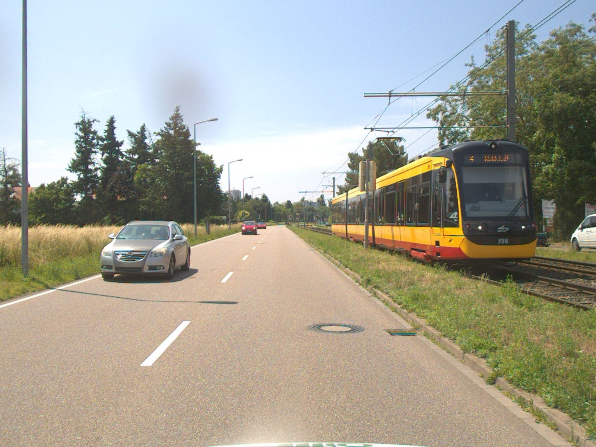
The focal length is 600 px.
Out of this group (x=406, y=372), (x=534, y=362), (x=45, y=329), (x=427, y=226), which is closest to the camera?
(x=534, y=362)

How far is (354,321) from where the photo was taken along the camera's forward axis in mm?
9542

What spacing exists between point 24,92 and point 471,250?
11.8 m

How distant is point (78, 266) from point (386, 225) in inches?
498

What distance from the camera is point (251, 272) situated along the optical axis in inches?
721

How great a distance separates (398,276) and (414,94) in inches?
704

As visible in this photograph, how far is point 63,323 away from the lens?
913 centimetres

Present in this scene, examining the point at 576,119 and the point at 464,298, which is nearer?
the point at 464,298

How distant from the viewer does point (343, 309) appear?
1095cm

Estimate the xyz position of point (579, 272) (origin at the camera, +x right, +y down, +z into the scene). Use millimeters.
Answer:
(8034, 1339, 17267)

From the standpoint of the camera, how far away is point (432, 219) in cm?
1802

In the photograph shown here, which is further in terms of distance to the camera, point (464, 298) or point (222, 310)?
point (222, 310)

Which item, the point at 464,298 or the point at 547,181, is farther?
the point at 547,181

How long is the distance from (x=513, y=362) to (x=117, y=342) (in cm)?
477

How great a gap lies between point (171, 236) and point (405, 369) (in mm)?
12731

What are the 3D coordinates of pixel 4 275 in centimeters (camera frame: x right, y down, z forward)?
(-683, 116, 1394)

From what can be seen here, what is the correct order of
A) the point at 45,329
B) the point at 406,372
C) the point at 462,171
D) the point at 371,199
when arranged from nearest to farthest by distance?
1. the point at 406,372
2. the point at 45,329
3. the point at 462,171
4. the point at 371,199

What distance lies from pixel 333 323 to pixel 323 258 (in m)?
16.6

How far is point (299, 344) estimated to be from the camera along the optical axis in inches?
307

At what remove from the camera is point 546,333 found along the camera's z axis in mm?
6967

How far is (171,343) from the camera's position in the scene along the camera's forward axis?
7.77m

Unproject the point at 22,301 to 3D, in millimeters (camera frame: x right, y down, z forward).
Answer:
(-5288, 1427, 11506)

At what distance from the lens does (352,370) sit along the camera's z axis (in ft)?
21.1
